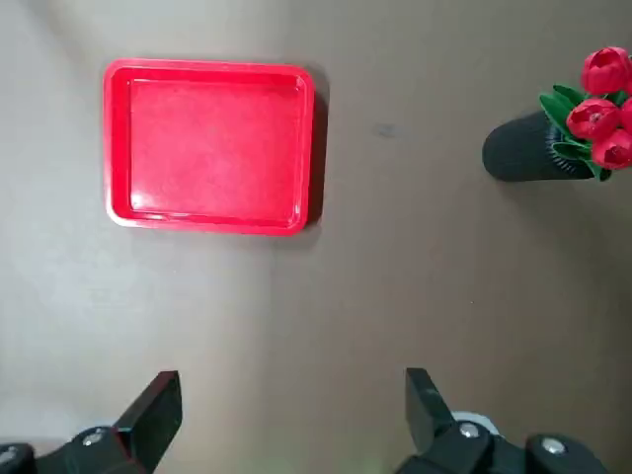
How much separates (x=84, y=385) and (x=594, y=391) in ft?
2.992

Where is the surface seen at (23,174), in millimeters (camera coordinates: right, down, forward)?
(-502, -110, 648)

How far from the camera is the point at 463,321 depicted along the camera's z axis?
656 mm

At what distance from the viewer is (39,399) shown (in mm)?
698

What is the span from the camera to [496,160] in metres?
0.577

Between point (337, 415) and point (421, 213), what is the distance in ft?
1.271

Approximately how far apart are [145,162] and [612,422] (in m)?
0.925

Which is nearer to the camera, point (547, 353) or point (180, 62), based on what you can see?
point (180, 62)

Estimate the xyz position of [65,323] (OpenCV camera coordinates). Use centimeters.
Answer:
(-45.1, 15.2, 67.9)

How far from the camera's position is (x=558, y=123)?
1.256 feet

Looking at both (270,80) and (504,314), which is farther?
(504,314)

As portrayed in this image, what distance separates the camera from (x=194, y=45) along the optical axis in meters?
0.612

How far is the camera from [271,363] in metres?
0.676

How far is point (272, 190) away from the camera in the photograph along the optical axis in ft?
2.089

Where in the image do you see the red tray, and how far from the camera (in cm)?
[210, 146], 63.1 cm

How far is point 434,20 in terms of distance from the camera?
59.7 centimetres

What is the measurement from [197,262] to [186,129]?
0.222 meters
